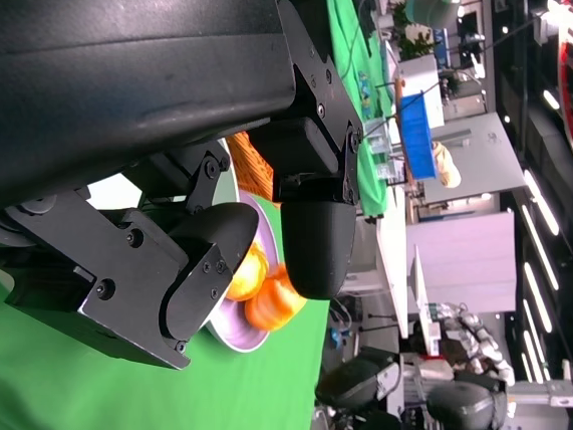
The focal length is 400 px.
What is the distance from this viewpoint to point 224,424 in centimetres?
44.4

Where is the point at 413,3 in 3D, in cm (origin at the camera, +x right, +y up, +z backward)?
(46.9, 77.7, -142.0)

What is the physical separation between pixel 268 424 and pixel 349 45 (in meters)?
0.839

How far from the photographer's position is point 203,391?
0.420 metres

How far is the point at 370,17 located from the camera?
1248mm

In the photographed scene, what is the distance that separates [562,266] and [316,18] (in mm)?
3864

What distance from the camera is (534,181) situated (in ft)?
12.221

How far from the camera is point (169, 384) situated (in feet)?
1.232

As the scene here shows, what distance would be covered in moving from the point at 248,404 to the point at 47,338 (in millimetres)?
291

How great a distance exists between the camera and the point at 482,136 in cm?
131.1

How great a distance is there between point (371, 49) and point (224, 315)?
3.518ft

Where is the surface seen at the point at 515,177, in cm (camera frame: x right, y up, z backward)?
(68.1, 11.2, -113.8)

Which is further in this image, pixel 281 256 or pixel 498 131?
pixel 498 131

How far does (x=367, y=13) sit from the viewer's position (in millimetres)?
1212

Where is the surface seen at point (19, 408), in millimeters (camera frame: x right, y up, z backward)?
(-168, -122, -254)

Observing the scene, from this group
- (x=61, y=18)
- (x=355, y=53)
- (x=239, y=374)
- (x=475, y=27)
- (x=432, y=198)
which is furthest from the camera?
(x=475, y=27)

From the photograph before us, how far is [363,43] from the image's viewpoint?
1.117 m

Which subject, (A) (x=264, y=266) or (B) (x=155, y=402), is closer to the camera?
(B) (x=155, y=402)

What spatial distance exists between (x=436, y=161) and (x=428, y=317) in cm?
170.8

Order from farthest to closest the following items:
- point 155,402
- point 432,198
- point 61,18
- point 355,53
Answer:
1. point 432,198
2. point 355,53
3. point 155,402
4. point 61,18

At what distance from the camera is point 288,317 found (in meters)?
0.480

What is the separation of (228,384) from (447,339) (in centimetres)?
235.5

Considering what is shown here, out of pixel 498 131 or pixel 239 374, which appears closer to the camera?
pixel 239 374
